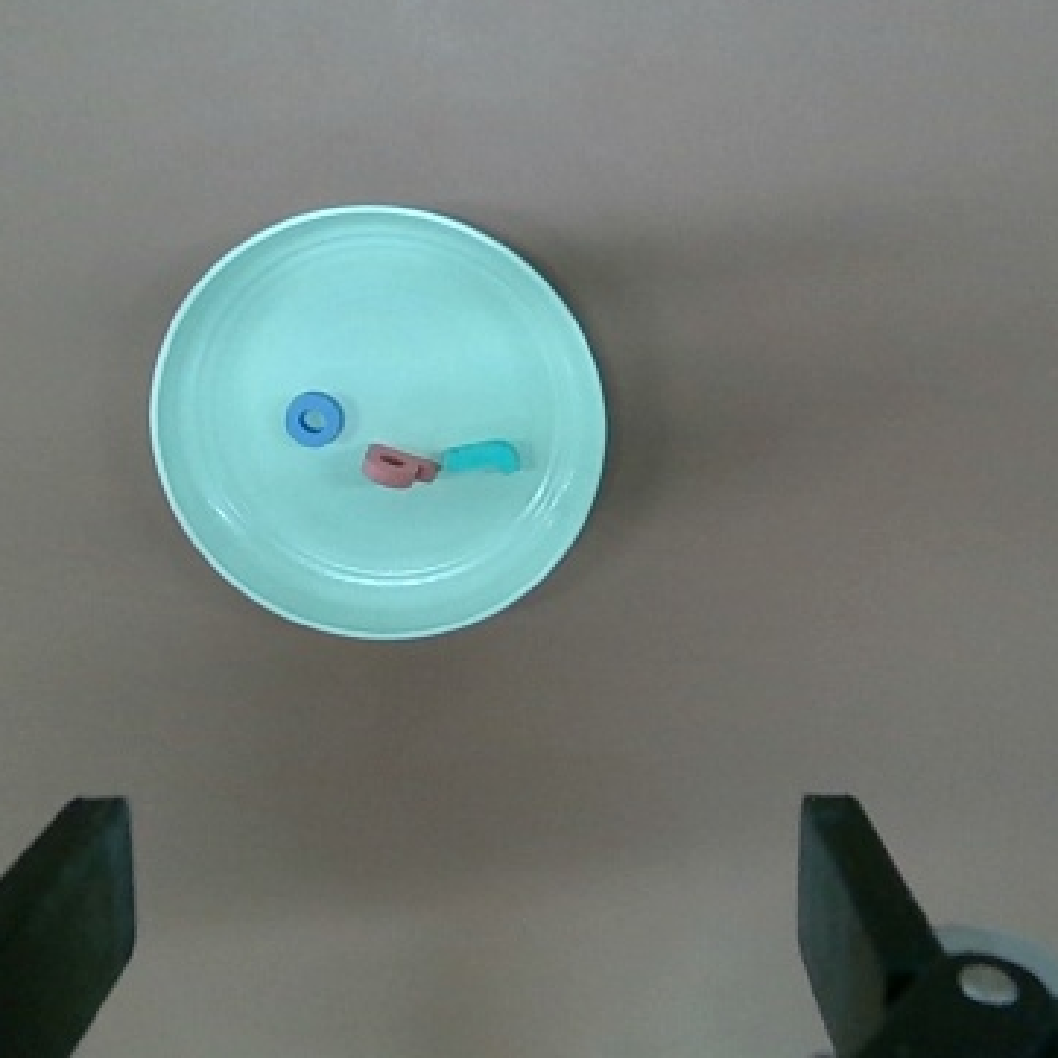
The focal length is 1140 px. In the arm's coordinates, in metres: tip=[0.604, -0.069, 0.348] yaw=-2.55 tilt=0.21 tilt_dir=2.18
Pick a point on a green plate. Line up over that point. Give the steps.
Green plate: pixel (387, 302)
Where the gripper would land: (513, 300)
Error right in the image ≈ -0.055 m
Error up in the image ≈ -0.001 m
Image right, in the arm's axes = (cos(yaw), sin(yaw)) = (cos(-2.55), sin(-2.55)) = (-0.830, -0.558)
Image up, in the arm's axes = (-sin(yaw), cos(yaw)) = (0.558, -0.830)
Move = error right × image right + error up × image up = -0.055 × (-0.830, -0.558) + (-0.001) × (0.558, -0.830) = (0.045, 0.032) m
Target = tip + move = (0.604, -0.069) + (0.045, 0.032) = (0.649, -0.037) m
Distance to move = √(0.045² + 0.032²) = 0.055 m
Lined up to begin with (within 0.02 m)? 0.055 ≥ 0.02, so no
